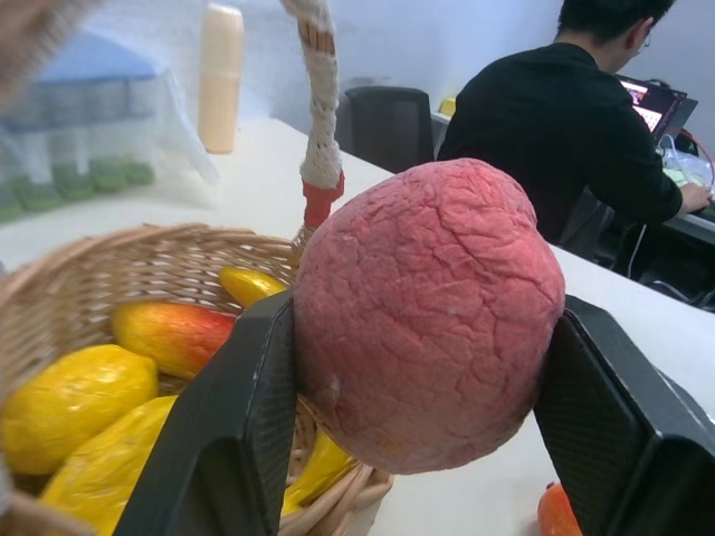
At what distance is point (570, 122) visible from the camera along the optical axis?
0.855 meters

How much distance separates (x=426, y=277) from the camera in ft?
0.248

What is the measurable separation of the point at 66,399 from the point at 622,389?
9.32 inches

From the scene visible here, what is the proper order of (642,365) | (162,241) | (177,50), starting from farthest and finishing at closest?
(177,50) → (162,241) → (642,365)

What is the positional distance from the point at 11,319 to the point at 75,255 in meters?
0.042

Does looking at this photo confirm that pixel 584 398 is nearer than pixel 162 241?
Yes

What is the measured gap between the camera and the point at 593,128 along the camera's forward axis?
0.846 meters

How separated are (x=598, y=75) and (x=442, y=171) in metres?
0.967

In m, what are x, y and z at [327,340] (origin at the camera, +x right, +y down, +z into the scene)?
(-0.005, 0.013, 0.081)

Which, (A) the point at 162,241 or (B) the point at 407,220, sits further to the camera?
(A) the point at 162,241

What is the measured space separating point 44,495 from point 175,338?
0.336 ft

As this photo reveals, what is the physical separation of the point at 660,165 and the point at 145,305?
38.28 inches

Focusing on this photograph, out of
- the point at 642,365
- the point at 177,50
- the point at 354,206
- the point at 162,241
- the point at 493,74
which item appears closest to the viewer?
the point at 642,365

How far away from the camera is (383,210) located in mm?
82

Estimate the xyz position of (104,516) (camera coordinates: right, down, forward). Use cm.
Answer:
(-10.0, 9.8, 17.2)

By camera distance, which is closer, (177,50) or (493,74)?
(177,50)

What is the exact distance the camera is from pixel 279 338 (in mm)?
78

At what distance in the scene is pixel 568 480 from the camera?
0.240 feet

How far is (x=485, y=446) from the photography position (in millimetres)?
81

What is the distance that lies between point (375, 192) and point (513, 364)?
4.1 cm

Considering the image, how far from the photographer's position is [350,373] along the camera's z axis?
8.0 cm

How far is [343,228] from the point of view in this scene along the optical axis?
0.279ft

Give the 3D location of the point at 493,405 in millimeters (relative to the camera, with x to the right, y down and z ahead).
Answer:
(24, 24, 76)
